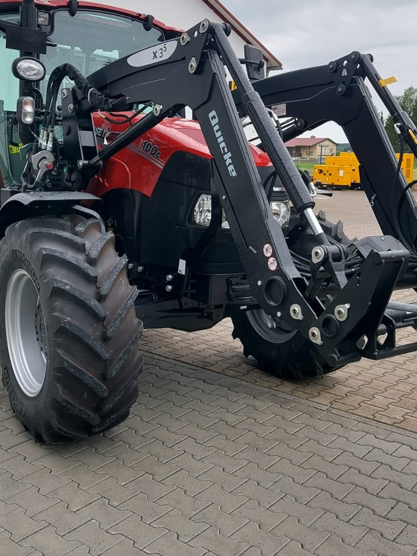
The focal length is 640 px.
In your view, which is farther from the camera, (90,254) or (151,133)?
(151,133)

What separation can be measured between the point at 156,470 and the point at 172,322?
3.40 feet

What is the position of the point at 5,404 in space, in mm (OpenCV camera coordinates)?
(-1264, 781, 4062)

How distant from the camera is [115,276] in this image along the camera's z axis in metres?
3.17

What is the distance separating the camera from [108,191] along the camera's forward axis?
4.08 m

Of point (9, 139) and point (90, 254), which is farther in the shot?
point (9, 139)

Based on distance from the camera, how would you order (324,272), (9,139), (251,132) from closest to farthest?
(324,272), (251,132), (9,139)

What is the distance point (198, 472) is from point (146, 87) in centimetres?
208

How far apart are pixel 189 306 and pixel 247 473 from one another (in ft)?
3.84

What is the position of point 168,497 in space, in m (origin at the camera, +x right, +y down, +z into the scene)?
(-0.19, 1.01, 3.05)

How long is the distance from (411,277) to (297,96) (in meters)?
1.44

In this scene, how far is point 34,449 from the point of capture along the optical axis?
348 cm

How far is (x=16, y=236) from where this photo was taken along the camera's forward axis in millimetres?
3489

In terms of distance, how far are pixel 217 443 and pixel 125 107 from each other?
2.04m

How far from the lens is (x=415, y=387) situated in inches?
186

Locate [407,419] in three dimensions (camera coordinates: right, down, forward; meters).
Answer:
(1.24, 0.88, 4.10)

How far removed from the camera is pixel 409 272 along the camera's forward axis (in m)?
3.66

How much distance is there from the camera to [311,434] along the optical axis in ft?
12.5

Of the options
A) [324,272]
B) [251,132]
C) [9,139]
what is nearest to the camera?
[324,272]

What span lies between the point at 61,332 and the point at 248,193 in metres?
1.12

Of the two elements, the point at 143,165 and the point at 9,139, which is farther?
the point at 9,139

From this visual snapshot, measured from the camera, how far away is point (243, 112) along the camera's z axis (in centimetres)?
318

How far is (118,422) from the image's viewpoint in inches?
131
